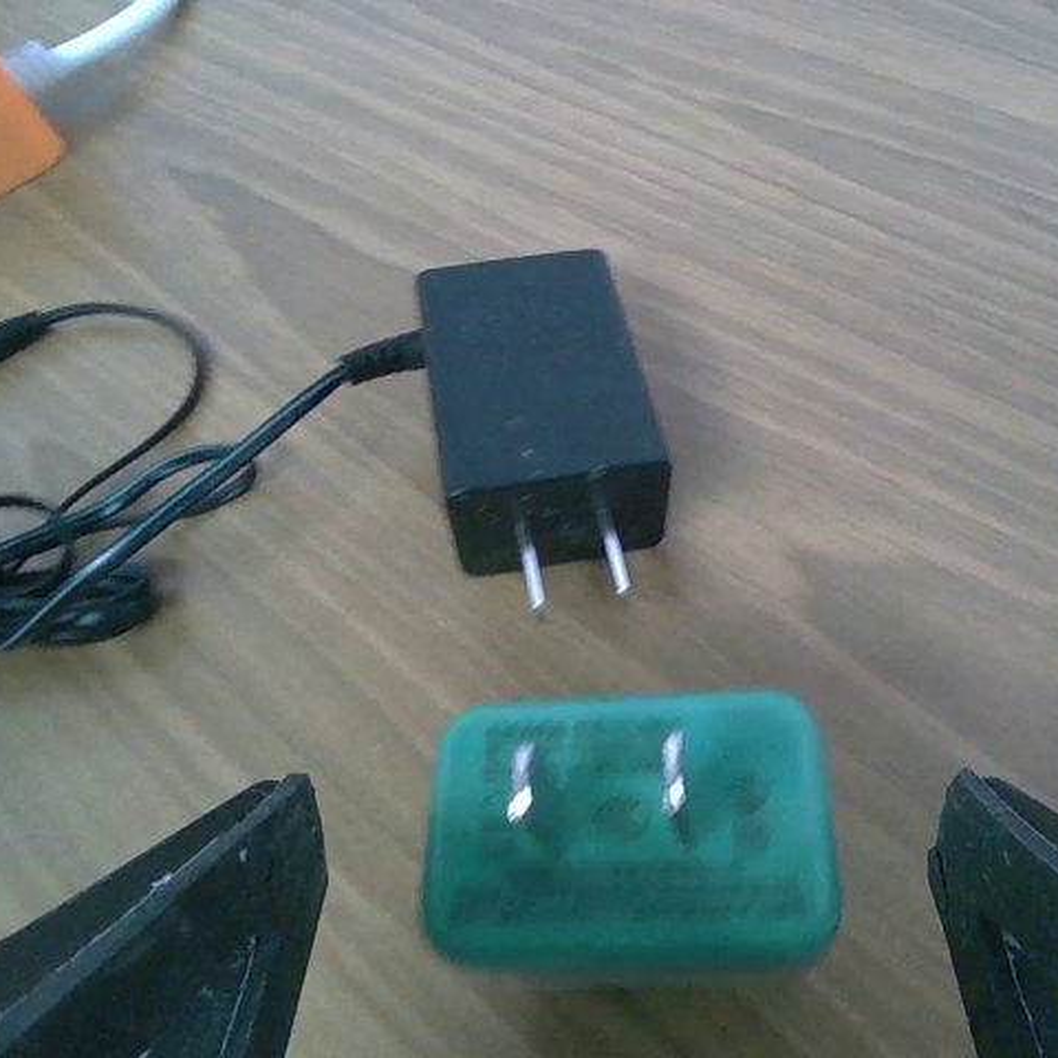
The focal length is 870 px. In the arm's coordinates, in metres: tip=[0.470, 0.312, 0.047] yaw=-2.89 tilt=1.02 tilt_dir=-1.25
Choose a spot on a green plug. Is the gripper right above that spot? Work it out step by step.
Green plug: at (629, 834)
Where the gripper would land: (631, 829)
Offset right in the image ≈ 0.001 m
Offset up in the image ≈ -0.003 m
Image right, in the arm's axes = (cos(yaw), sin(yaw)) = (cos(-2.89), sin(-2.89)) = (-0.969, -0.249)
Image up, in the arm's axes = (-sin(yaw), cos(yaw)) = (0.249, -0.969)
Move = offset right × image right + offset up × image up = 0.001 × (-0.969, -0.249) + (-0.003) × (0.249, -0.969) = (-0.002, 0.003) m
Goal = tip + move = (0.470, 0.312) + (-0.002, 0.003) = (0.468, 0.315) m
Distance to move = √((-0.002)² + 0.003²) = 0.004 m
Lined up (within 0.02 m)? 0.004 < 0.02, so yes
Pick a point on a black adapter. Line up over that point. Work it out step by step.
Black adapter: at (541, 419)
Where the gripper would land: (631, 829)
Offset right in the image ≈ -0.013 m
Offset up in the image ≈ 0.061 m
Image right, in the arm's axes = (cos(yaw), sin(yaw)) = (cos(-2.89), sin(-2.89)) = (-0.969, -0.249)
Image up, in the arm's axes = (-sin(yaw), cos(yaw)) = (0.249, -0.969)
Move = offset right × image right + offset up × image up = -0.013 × (-0.969, -0.249) + 0.061 × (0.249, -0.969) = (0.028, -0.056) m
Goal = tip + move = (0.470, 0.312) + (0.028, -0.056) = (0.498, 0.256) m
Distance to move = √(0.028² + (-0.056)²) = 0.063 m
Lined up already (within 0.02 m)? 0.063 ≥ 0.02, so no
